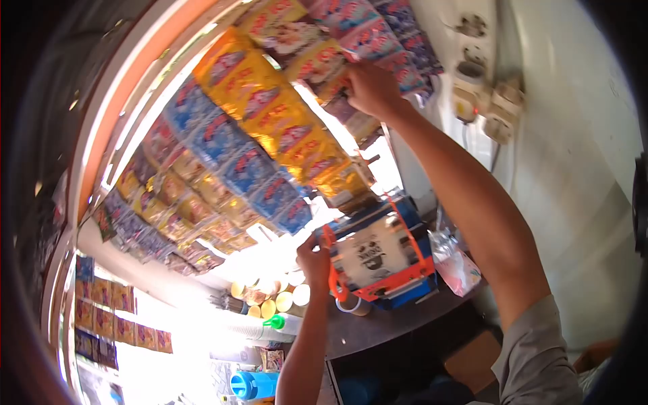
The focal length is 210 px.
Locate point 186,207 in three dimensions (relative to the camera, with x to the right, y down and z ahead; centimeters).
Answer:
(-32.9, 0.5, 38.9)

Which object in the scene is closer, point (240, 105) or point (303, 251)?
point (240, 105)

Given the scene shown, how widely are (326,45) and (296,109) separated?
0.392 feet

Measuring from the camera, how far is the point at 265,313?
75.8 centimetres

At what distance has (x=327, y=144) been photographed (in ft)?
1.205

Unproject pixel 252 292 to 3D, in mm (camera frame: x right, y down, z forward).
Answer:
(-343, 382, 800)

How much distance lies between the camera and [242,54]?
0.748 ft

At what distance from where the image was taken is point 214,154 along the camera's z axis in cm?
31.5

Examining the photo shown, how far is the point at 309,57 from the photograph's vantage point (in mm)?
262

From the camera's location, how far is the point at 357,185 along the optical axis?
44.1 cm

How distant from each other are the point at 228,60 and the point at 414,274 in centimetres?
55.6

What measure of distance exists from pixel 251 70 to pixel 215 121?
106mm

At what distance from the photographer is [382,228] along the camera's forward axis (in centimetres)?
32.4

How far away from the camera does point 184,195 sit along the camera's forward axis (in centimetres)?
36.6

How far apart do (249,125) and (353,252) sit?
10.49 inches

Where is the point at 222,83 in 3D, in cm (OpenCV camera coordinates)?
(-16.7, -18.5, 24.7)

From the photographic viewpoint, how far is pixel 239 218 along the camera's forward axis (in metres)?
0.452

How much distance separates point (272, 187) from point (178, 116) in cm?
23.9

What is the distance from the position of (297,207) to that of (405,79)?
37.0 cm
